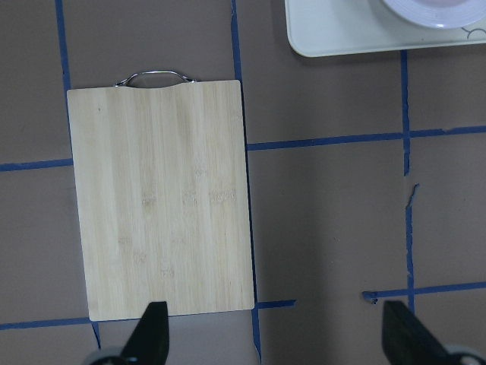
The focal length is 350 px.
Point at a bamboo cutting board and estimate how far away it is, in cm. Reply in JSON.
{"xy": [159, 152], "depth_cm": 50.0}
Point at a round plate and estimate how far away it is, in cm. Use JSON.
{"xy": [439, 14], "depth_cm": 49.9}
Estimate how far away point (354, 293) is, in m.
0.534
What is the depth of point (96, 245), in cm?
50.8
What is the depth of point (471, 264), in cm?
53.5
